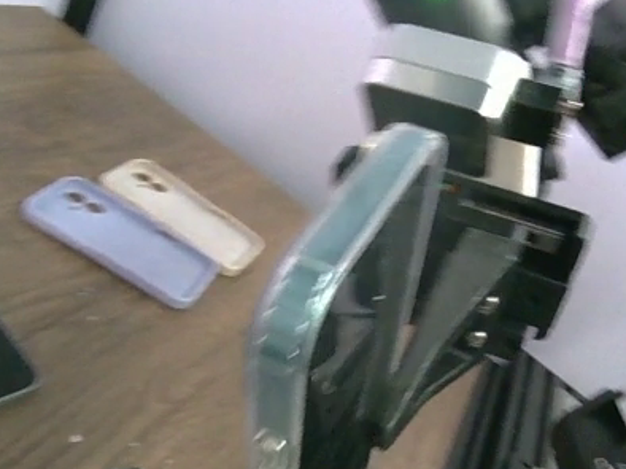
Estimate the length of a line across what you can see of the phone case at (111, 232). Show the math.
Real size ≈ 15.8 cm
Opposite edges: (41, 191), (205, 288)
Size in the image = √((205 - 41)² + (288 - 191)²) = 191 px
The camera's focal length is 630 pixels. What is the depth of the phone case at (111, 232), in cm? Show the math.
Depth = focal length · real size / size in the image = 630 · 15.8 / 191 = 52.1 cm
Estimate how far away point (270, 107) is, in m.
0.790
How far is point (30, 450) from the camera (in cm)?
35.3
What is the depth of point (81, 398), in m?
0.397
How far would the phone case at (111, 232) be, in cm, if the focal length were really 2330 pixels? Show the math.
Depth = focal length · real size / size in the image = 2330 · 15.8 / 191 = 192.7 cm
